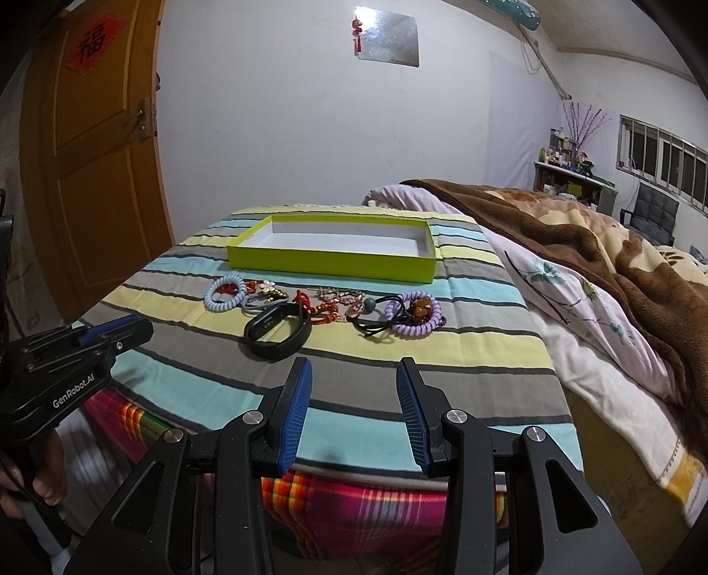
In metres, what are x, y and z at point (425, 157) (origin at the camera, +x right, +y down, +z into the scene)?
(0.469, -0.895, 1.538)

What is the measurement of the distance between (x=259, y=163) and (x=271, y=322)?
1.32m

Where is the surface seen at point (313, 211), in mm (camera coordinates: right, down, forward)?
(-89, -193, 594)

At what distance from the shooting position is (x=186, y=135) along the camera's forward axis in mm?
1039

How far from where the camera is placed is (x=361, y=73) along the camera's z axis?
113.7 cm

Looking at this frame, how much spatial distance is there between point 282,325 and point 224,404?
0.336 ft

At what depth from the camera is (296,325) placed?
0.769 ft

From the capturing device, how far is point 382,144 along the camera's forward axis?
1.42m

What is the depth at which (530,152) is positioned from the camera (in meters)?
1.76

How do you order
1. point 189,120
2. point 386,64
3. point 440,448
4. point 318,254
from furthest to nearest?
point 386,64 → point 189,120 → point 318,254 → point 440,448

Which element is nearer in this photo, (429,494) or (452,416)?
(452,416)

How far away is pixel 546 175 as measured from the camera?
72.90 inches

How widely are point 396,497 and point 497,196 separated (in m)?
0.98

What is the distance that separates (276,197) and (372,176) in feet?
1.89

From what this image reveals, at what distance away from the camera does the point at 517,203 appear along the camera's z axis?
815mm

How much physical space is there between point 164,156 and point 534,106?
2.77 metres

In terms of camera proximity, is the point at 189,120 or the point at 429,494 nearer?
the point at 429,494

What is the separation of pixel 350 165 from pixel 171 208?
1.06 meters

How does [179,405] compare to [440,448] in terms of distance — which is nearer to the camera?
[440,448]

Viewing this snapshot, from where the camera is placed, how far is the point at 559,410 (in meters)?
0.16

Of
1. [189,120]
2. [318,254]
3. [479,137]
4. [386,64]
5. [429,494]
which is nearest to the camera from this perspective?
[429,494]

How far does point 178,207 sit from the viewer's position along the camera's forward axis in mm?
1235

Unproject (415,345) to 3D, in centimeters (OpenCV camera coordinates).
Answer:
(5.6, 4.3, 23.6)
